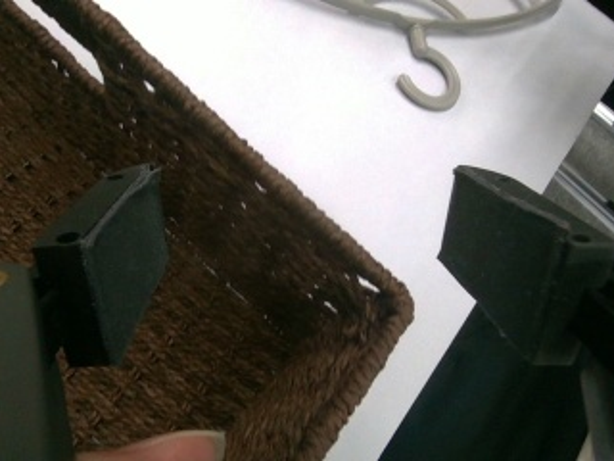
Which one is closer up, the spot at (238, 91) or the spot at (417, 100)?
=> Closer: the spot at (238, 91)
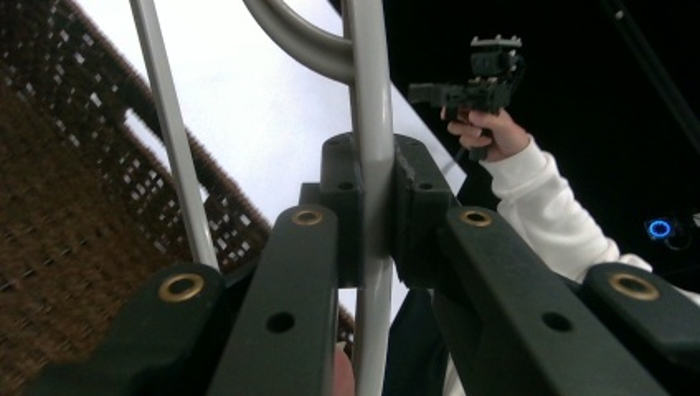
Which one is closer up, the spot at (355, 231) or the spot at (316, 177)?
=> Closer: the spot at (355, 231)
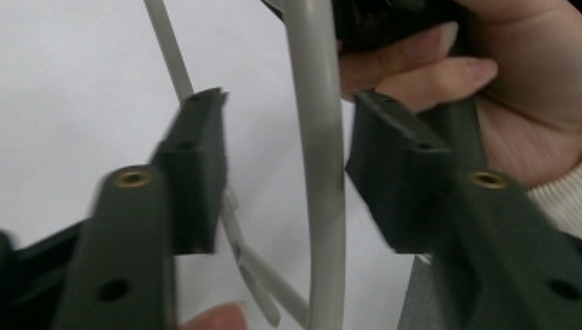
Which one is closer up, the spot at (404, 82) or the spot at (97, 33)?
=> Closer: the spot at (404, 82)
